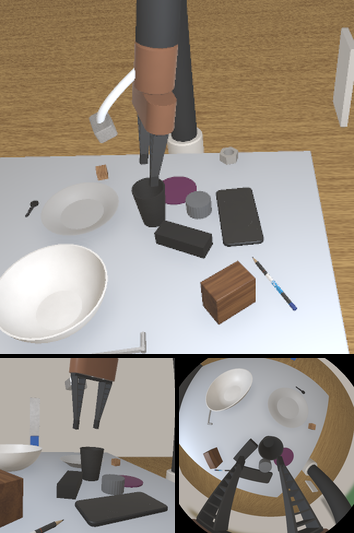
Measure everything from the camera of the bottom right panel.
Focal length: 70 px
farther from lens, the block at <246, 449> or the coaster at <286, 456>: the coaster
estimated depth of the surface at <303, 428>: 241 mm
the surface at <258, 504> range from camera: 1712 mm
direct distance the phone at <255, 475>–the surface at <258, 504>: 2501 mm
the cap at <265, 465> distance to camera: 241 mm
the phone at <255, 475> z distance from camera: 280 mm
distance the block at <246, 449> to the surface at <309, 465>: 306 mm
